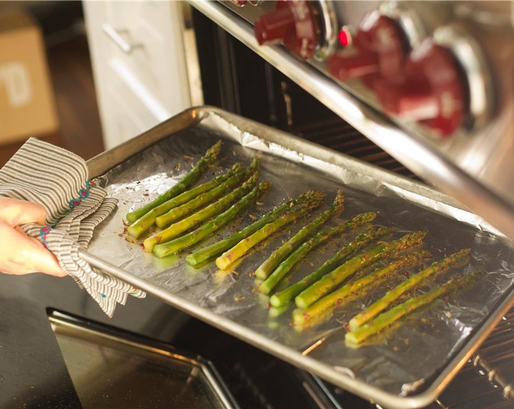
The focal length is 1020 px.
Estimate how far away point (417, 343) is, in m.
1.165
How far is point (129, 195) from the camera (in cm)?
149.7
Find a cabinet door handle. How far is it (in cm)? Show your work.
Position in the image: (120, 39)
Opposite edges: (102, 26), (133, 49)
Size in the image = √((133 - 102)² + (49 - 26)²) = 39 px
Physical size ≈ 7.6 cm
Distance from the camera = focal length × physical size / size in the image = 1020 × 7.6 / 39 = 198.8 cm
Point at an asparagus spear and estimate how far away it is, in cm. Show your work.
Position in the image: (357, 286)
Opposite edges: (294, 320), (426, 251)
Size in the image = √((426 - 294)² + (320 - 251)²) = 149 px
Physical size ≈ 18.3 cm
Distance from the camera = focal length × physical size / size in the image = 1020 × 18.3 / 149 = 125.3 cm
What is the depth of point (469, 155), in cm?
89.6
